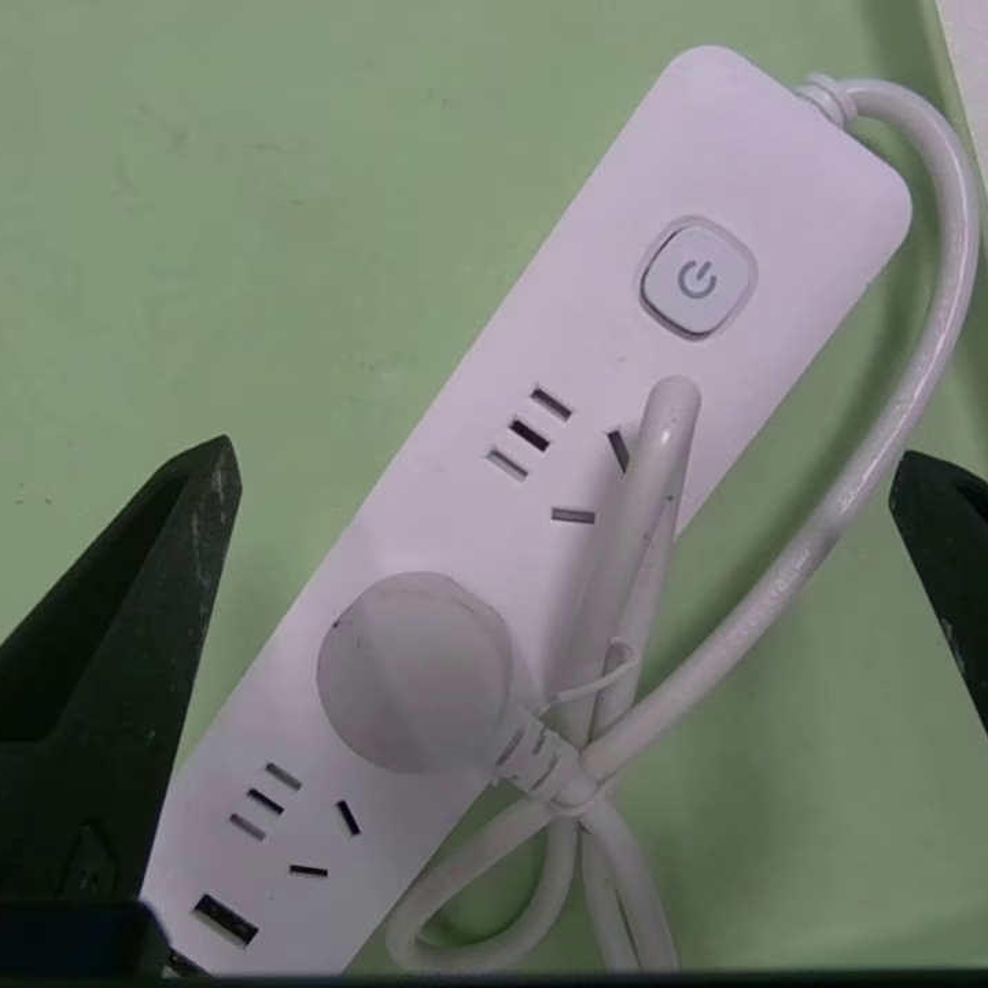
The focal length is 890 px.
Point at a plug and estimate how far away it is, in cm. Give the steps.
Pixel: (413, 673)
Opposite edges: (353, 748), (513, 662)
Apparent size = √((513 - 353)² + (748 - 662)²) = 182 px
Real size ≈ 3.1 cm
Depth = focal length · real size / apparent size = 890 · 3.1 / 182 = 15.2 cm
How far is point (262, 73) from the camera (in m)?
0.175
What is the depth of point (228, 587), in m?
0.192
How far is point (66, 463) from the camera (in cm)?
19.0
